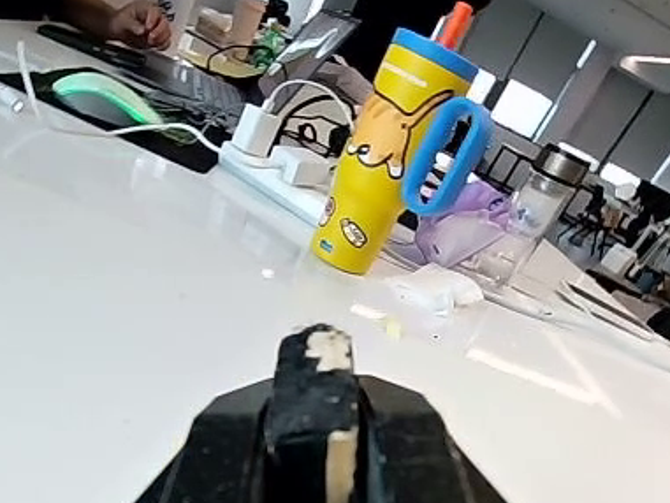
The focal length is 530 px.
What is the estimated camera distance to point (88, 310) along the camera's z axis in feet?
0.918

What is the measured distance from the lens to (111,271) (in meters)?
0.326

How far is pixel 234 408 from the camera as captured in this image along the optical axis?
2.95 inches

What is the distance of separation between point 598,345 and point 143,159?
1.956ft

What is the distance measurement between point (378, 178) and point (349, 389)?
0.460 metres

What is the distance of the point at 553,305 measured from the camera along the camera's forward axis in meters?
0.773

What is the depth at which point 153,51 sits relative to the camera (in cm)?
111.7

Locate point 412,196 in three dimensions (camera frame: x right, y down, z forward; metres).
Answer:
(0.072, -0.049, 0.517)

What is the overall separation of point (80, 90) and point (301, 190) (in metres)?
0.268

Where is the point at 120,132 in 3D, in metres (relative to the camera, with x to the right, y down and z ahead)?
(-0.226, -0.122, 0.586)

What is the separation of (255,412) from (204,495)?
17 millimetres

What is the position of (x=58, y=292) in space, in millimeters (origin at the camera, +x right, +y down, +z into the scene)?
(-149, 22, 282)

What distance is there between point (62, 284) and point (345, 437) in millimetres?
270

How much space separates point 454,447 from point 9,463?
177 mm

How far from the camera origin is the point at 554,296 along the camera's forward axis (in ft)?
2.705

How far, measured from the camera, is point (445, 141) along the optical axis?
0.508 meters

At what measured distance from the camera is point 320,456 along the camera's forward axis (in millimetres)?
66

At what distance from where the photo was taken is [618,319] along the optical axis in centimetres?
88.7
